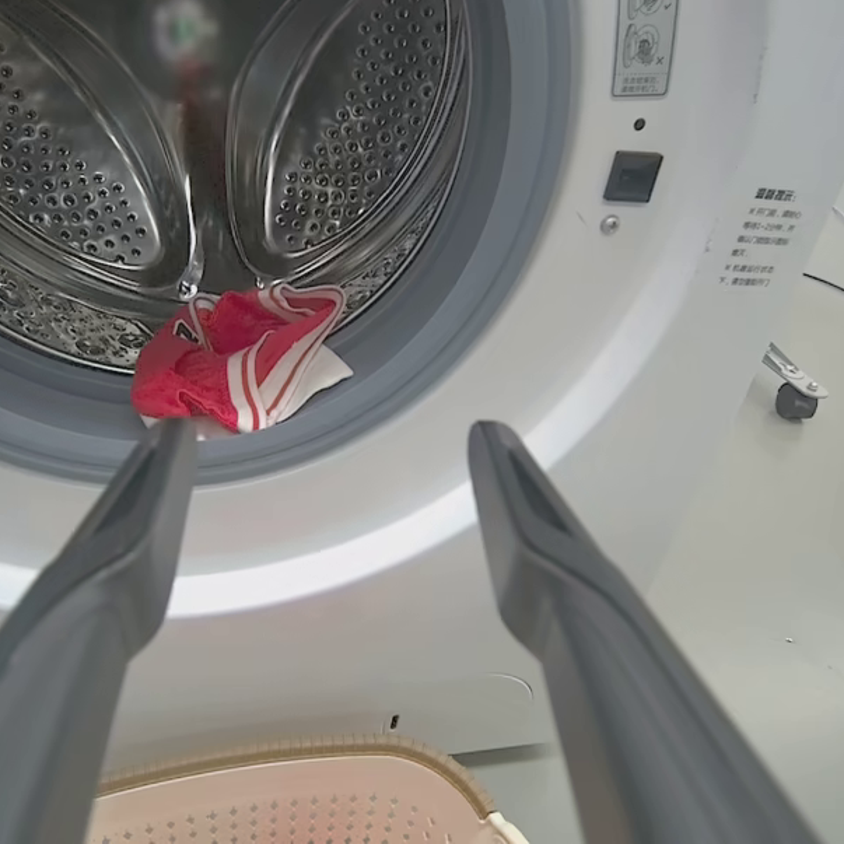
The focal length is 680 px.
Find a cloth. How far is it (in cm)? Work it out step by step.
Pixel: (234, 363)
Edge pixels: (135, 370), (331, 351)
Size in pixels = sqrt((331 - 135)**2 + (370 - 351)**2) = 197 px
True size ~ 10.4 cm
Depth = focal length * true size / size in pixels = 680 * 10.4 / 197 = 35.9 cm
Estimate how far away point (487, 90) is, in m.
0.28
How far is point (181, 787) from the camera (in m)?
0.38
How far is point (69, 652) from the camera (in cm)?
6.9
